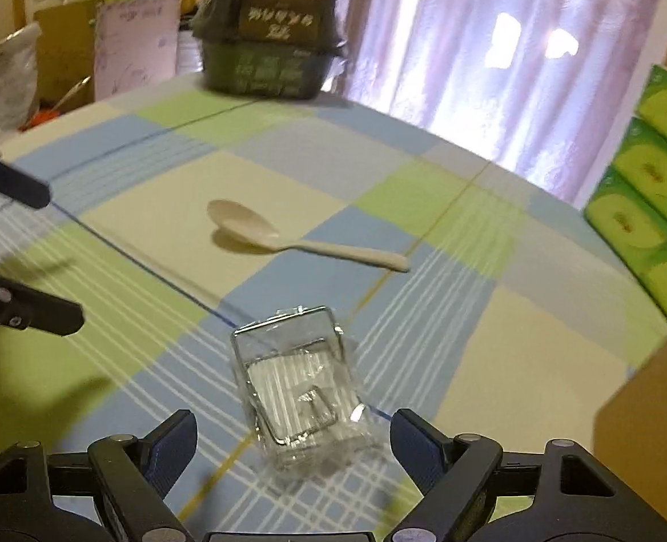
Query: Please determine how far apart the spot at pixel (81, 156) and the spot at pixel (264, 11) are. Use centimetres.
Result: approx. 28.5 centimetres
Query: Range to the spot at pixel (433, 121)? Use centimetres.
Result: approx. 143.1 centimetres
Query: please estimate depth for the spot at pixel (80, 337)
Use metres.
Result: approx. 0.213 metres
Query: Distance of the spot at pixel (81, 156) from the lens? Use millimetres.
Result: approx. 360 millimetres
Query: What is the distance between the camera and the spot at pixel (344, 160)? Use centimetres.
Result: approx. 45.0 centimetres
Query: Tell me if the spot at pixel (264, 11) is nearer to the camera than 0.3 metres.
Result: no
